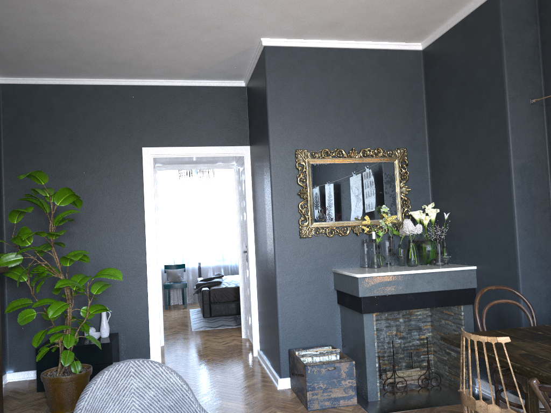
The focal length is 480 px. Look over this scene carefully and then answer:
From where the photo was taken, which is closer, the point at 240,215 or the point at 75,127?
the point at 75,127

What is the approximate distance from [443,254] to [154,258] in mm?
2837

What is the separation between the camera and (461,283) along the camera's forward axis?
12.3 feet

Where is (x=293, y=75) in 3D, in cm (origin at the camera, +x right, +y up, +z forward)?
(16, 122, 420)

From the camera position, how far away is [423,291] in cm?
369

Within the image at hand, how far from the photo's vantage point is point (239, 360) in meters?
4.99

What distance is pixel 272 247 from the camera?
4189mm

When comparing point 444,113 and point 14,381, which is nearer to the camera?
point 444,113

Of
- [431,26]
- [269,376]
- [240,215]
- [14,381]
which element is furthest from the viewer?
[240,215]

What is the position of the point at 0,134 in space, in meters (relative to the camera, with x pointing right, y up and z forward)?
(-2.74, 0.79, 4.75)

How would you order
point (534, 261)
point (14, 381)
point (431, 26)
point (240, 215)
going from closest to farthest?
point (534, 261) → point (431, 26) → point (14, 381) → point (240, 215)

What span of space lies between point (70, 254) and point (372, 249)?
250cm

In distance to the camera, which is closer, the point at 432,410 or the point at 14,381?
the point at 432,410

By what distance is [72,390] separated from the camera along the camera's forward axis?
3.66 meters

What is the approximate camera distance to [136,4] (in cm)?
341

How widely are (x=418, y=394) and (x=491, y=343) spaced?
1.59m

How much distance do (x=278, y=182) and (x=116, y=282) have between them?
209 cm

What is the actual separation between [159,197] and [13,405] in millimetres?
5826

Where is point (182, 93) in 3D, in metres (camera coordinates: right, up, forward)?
(-1.00, 1.30, 5.13)

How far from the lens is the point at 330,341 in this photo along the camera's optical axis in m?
4.14

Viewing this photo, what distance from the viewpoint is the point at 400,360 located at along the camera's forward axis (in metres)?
4.22

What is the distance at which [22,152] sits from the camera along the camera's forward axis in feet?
15.7

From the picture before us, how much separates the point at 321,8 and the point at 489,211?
6.53 ft
